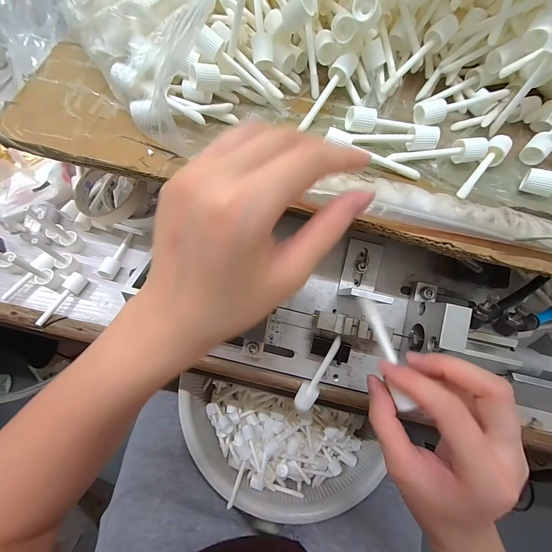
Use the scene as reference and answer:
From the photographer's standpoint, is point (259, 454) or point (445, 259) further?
point (259, 454)

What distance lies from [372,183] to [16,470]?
292 mm

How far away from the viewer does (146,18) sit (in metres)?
0.221

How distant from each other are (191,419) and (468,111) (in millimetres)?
520

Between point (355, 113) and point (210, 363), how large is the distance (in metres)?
0.265

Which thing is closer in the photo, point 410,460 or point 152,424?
point 410,460

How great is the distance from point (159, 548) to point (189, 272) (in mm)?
396

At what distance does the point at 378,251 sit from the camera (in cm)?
28.6

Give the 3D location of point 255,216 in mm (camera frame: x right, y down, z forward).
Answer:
(-8, -22, 102)

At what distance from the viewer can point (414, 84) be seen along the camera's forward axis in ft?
0.892

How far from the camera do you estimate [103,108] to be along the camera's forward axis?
0.252m

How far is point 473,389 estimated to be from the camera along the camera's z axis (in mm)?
162

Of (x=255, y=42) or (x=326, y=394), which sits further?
(x=326, y=394)

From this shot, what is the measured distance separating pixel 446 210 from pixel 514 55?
151 mm

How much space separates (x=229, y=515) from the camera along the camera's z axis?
1.237ft

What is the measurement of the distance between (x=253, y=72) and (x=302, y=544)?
549 mm

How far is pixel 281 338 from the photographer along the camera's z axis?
29.0 centimetres

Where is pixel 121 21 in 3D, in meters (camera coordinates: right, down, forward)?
(-0.121, -0.199, 0.219)

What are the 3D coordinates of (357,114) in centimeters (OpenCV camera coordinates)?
(6.5, -12.9, 22.4)

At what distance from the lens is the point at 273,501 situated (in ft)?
1.347

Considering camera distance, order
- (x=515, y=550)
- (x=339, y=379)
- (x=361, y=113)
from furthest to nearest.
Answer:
1. (x=515, y=550)
2. (x=339, y=379)
3. (x=361, y=113)

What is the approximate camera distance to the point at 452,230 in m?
0.208

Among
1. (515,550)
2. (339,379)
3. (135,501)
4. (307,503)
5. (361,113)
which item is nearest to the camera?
(361,113)
